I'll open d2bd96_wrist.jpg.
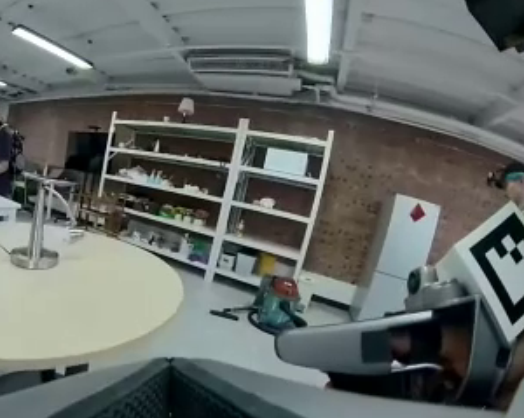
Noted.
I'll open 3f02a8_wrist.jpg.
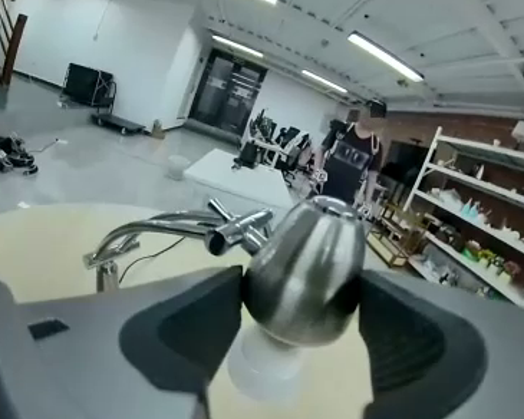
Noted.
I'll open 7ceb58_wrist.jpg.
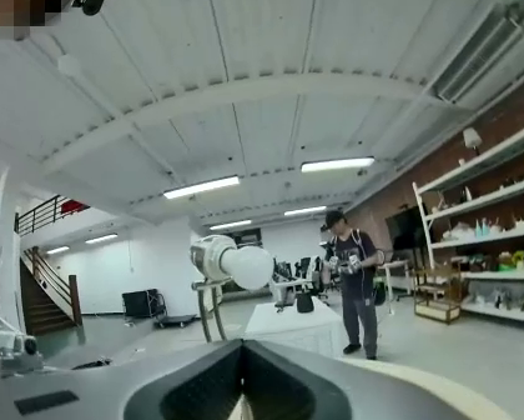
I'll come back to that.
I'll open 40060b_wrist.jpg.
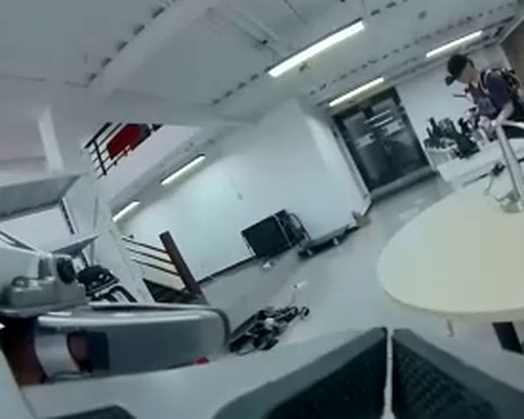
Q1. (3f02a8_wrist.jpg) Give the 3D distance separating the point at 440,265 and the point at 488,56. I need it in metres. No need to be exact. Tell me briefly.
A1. That's roughly 2.8 m.

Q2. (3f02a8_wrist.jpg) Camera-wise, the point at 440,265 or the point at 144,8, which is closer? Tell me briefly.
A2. Should be the point at 440,265.

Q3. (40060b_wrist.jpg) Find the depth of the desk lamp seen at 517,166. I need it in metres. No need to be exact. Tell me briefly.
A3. Its depth is about 0.5 m.

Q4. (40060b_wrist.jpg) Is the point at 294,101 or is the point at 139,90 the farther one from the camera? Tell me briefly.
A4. The point at 294,101, by depth.

